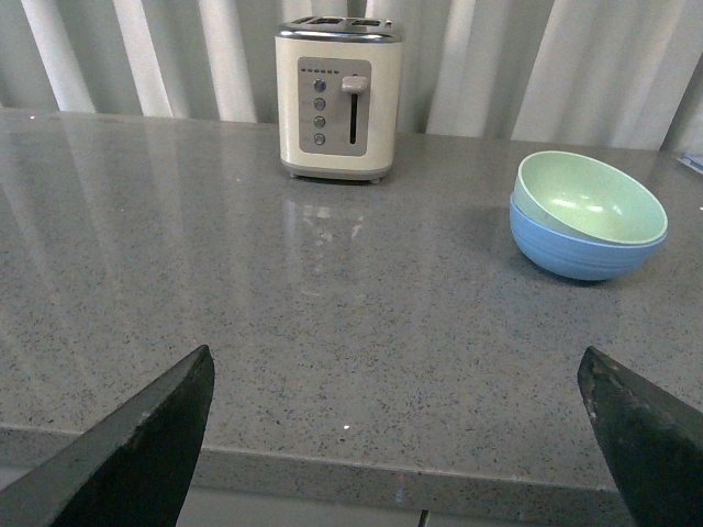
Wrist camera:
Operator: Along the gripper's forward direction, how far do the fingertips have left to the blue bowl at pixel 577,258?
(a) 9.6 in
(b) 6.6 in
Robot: (a) 9.6 in
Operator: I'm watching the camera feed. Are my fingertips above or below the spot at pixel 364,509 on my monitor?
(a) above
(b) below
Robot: (a) above
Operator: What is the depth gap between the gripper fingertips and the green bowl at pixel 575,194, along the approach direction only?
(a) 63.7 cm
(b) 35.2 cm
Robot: (b) 35.2 cm
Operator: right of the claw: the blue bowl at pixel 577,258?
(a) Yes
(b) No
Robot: (a) Yes
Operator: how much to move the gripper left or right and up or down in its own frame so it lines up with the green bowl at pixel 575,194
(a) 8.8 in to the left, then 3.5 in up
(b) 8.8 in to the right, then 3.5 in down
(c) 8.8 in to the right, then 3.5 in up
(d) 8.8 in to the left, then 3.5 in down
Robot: (b) 8.8 in to the right, then 3.5 in down
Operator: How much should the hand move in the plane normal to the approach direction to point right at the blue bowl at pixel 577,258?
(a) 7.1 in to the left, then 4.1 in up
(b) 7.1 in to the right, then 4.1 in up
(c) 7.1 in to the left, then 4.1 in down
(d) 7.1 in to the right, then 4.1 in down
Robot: (d) 7.1 in to the right, then 4.1 in down
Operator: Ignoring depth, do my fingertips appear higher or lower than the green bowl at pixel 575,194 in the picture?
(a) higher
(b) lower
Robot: (b) lower
